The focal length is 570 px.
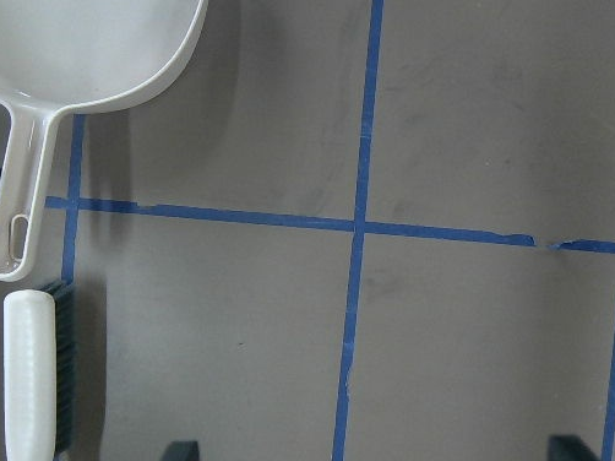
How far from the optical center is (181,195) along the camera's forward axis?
1.607ft

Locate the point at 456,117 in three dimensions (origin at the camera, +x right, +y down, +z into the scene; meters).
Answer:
(0.128, -0.098, 0.485)

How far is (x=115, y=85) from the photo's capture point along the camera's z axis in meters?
0.489

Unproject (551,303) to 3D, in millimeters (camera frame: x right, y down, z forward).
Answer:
(214, 64, 485)

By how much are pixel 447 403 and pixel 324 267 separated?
0.528ft

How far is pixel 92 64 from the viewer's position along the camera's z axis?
1.606 ft

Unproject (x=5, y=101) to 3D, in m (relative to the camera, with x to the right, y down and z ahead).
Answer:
(-0.220, -0.094, 0.425)

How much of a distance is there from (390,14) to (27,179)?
0.316 meters

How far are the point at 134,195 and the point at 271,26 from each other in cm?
18.5

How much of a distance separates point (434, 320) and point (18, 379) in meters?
0.336

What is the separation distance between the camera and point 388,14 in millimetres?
485

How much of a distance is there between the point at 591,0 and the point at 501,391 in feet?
1.145

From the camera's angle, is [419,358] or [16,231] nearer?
[16,231]

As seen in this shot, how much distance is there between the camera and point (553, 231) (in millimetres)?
485

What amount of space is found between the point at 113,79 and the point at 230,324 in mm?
231

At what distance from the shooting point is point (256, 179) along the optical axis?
0.489 meters

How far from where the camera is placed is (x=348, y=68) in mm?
486

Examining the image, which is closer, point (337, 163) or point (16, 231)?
point (16, 231)

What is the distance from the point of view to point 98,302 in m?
0.492

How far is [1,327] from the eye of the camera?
493 mm

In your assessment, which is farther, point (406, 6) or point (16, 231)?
point (406, 6)
